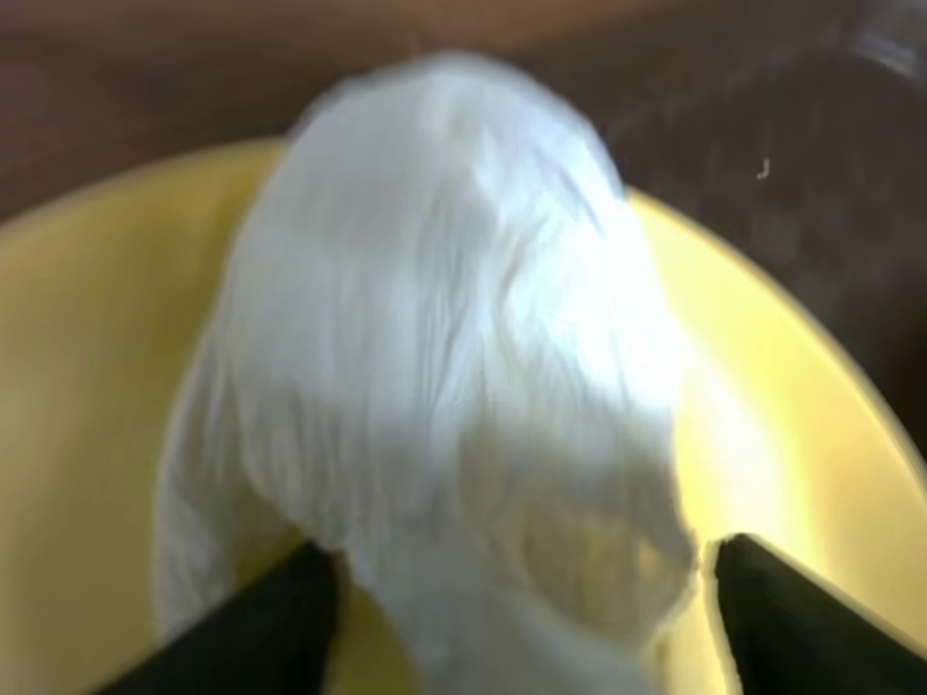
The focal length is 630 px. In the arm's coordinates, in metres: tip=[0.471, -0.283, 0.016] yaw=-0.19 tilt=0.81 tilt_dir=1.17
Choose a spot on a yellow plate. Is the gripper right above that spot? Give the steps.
Yellow plate: pixel (49, 321)
Where the gripper would land: (513, 570)
Error right in the picture ≈ -0.072 m
Error up in the picture ≈ 0.035 m
Picture right, in the arm's axes = (cos(yaw), sin(yaw)) = (cos(-0.19), sin(-0.19)) = (0.982, -0.189)
Picture up, in the arm's axes = (-sin(yaw), cos(yaw)) = (0.189, 0.982)
Move = error right × picture right + error up × picture up = -0.072 × (0.982, -0.189) + 0.035 × (0.189, 0.982) = (-0.064, 0.048) m
New position = tip + move = (0.471, -0.283) + (-0.064, 0.048) = (0.407, -0.235) m
Length of the move = √((-0.064)² + 0.048²) = 0.080 m
Lined up (within 0.02 m)? 0.080 ≥ 0.02, so no
